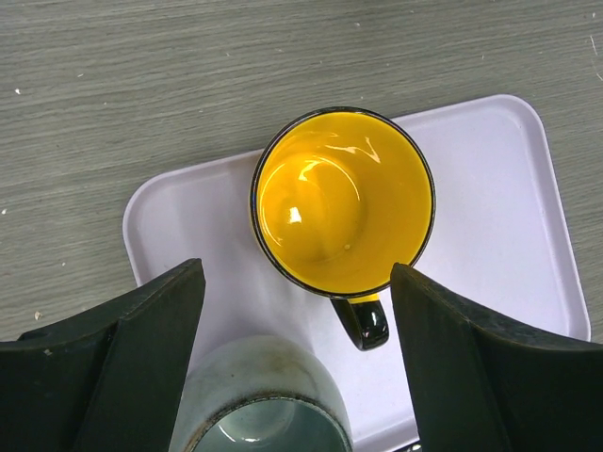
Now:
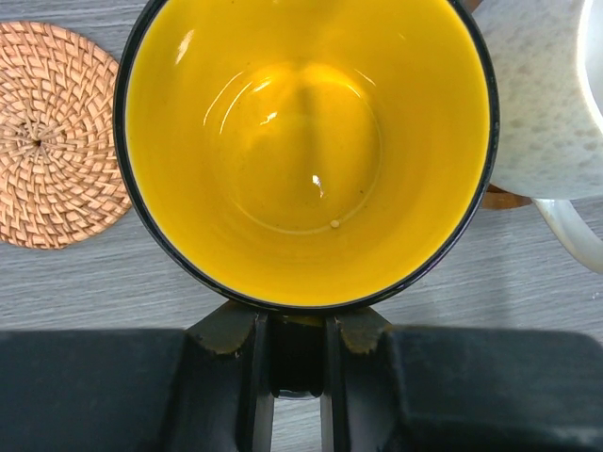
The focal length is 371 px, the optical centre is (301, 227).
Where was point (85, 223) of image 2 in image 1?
out of view
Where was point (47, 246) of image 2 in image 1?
out of view
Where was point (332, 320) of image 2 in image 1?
on the gripper
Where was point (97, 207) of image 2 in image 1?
out of view
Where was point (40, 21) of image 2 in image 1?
out of view
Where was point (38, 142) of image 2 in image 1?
out of view
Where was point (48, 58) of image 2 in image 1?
out of view
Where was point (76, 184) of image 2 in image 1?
out of view
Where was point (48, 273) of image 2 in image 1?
out of view
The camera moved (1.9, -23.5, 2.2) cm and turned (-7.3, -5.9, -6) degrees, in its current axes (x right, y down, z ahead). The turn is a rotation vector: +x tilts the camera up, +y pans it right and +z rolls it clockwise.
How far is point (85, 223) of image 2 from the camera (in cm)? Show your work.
In image 1: out of view, so can't triangulate
Depth ~ 18.3 cm
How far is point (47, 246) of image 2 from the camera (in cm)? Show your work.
In image 1: out of view, so can't triangulate
Depth ~ 18.3 cm
